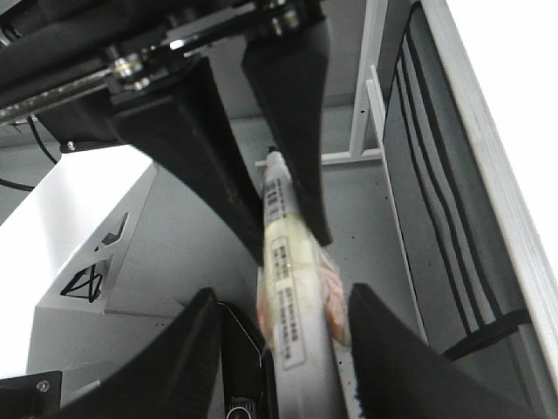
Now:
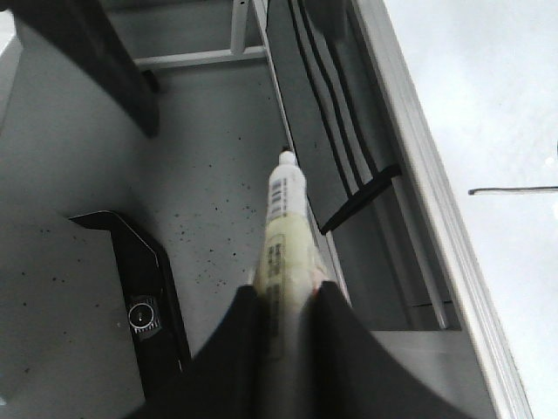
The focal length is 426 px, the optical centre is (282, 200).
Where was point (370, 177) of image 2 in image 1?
[493, 318]
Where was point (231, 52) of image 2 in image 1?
[349, 155]
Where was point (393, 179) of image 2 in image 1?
[521, 327]
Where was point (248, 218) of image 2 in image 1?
hidden
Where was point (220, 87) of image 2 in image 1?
[336, 186]
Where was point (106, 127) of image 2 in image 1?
hidden
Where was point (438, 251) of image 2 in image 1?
out of view
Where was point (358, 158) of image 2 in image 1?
[478, 292]
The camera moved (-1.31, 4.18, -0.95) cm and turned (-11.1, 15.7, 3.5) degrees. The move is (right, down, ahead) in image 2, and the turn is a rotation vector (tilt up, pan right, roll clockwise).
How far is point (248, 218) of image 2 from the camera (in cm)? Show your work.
Match in image 1: hidden, so can't triangulate
Estimated depth: about 111.9 cm
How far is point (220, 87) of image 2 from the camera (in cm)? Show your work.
Match in image 1: (336, 186)
Lens distortion: small
Corrected for the turn = (336, 186) rotated by (11.1, -15.7, -3.5) degrees = (214, 101)
Disparity in y = 101 - 87 = 14 px
Pixels from centre = 101 - 200 = -99 px
Depth = (focal length * move down - pixels from centre * move ahead) / disparity = (426 * 4.18 - (-99) * (-0.95)) / 14 = (1780.68 - 94.05) / 14 = 1686.63 / 14 = 120.5 cm
